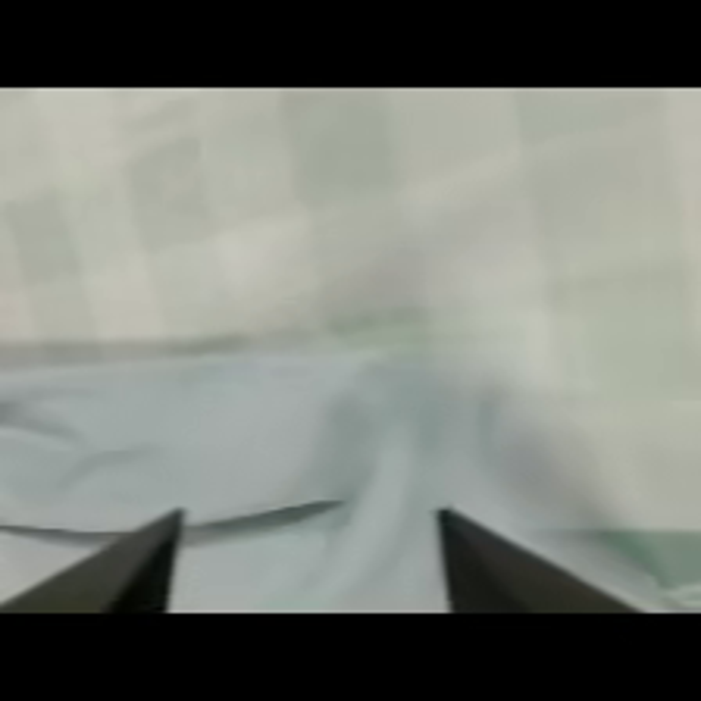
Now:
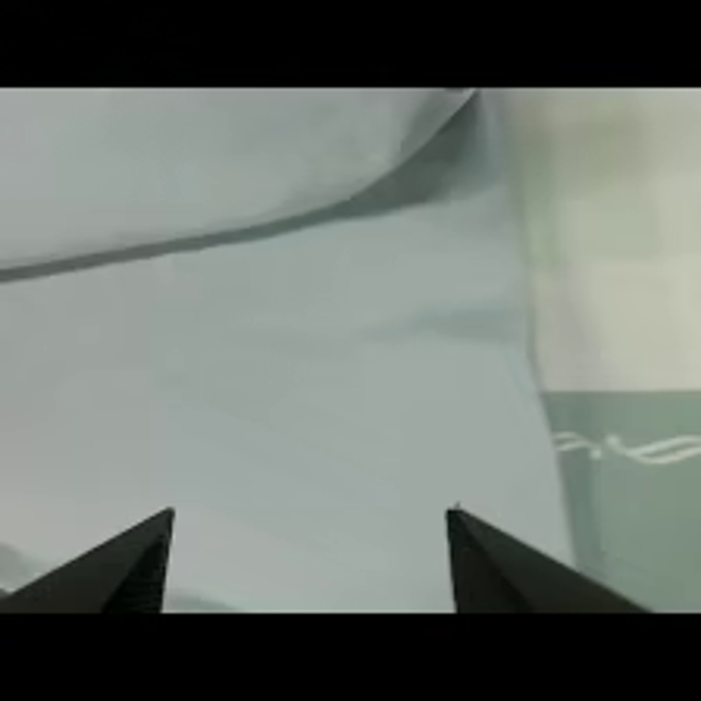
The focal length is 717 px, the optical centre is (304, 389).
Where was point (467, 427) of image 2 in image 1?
hidden
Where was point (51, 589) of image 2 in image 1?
on the gripper
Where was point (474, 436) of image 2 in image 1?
hidden
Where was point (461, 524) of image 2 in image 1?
on the gripper
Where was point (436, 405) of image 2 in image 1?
hidden
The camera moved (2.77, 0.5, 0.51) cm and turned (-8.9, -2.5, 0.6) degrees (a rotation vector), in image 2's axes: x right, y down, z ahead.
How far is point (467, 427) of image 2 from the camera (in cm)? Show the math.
In image 1: hidden, so can't triangulate
Depth ≈ 26.9 cm
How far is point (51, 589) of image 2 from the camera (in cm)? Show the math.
In image 1: it moves with the camera, so can't triangulate
Depth ≈ 14.0 cm
